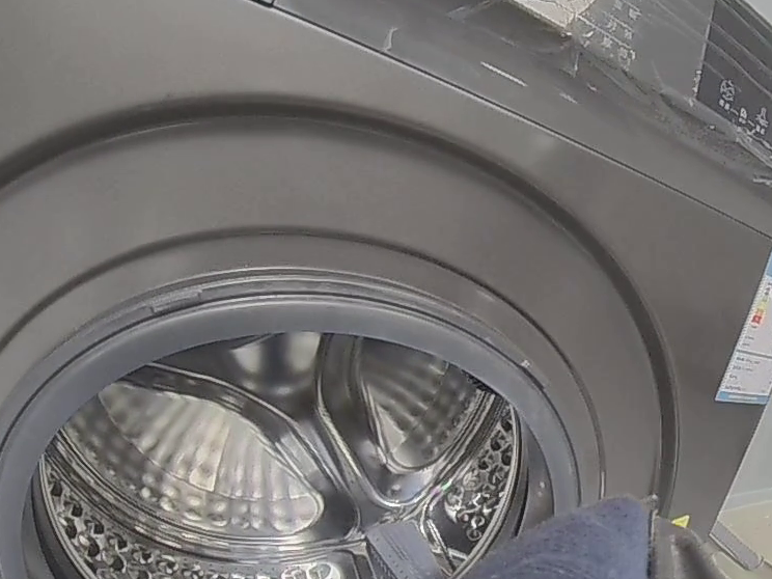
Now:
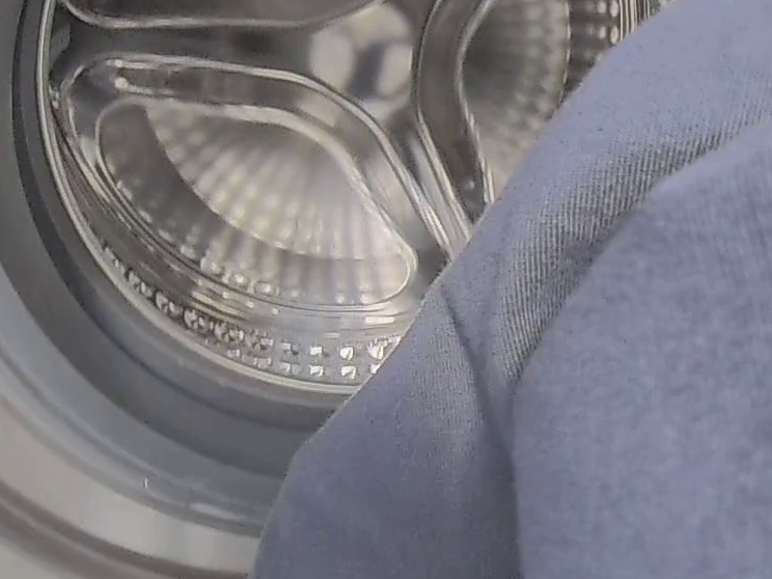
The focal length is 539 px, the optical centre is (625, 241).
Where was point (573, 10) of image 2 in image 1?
hidden
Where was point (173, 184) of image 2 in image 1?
[120, 450]
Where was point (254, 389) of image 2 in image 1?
out of view
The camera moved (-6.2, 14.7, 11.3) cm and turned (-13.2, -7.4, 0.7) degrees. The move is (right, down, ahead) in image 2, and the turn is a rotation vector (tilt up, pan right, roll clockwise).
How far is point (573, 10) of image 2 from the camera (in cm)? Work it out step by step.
In image 1: hidden, so can't triangulate
Depth ≈ 46.7 cm
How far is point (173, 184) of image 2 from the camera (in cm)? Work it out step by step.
In image 1: (120, 450)
Lens distortion: too large to triangulate
Depth ≈ 33.6 cm
